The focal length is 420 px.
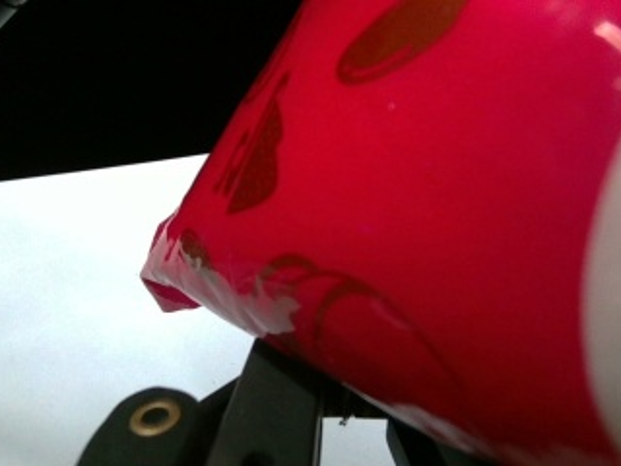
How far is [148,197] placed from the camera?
0.371 meters

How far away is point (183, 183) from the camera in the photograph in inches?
15.90

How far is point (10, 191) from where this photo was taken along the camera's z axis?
34.8 centimetres

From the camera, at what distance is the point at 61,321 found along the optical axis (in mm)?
224

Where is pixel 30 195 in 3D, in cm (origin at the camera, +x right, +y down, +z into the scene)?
(-23.7, -3.2, 34.5)

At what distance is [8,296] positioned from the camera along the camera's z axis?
0.237m

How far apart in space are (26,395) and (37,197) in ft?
0.719

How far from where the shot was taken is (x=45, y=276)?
0.256 m

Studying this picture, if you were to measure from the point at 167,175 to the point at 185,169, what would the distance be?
22mm

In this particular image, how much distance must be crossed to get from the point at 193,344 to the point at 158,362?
2.0cm

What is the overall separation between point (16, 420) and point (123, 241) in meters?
0.150

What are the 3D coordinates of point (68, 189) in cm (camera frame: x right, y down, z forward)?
(-21.4, -3.9, 36.3)

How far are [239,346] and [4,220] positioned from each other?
0.733ft

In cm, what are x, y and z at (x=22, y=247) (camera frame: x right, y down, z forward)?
(-19.8, 1.0, 28.0)

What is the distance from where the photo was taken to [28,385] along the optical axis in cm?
18.6

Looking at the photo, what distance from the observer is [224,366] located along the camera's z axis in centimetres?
20.9

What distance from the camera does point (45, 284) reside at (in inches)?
9.83
